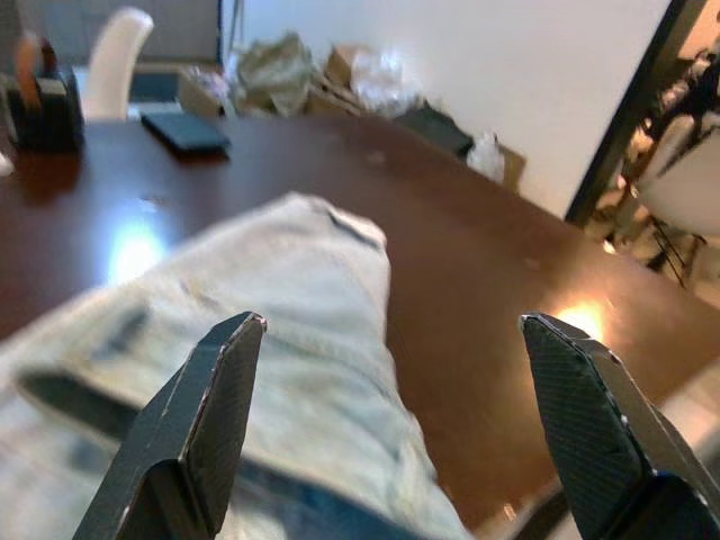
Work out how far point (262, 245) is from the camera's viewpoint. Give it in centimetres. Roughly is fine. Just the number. 35
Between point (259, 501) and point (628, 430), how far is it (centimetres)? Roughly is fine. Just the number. 17
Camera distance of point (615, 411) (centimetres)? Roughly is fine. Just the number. 8
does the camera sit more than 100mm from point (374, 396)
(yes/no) Yes
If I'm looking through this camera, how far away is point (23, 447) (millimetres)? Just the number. 193
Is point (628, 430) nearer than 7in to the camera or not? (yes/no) Yes
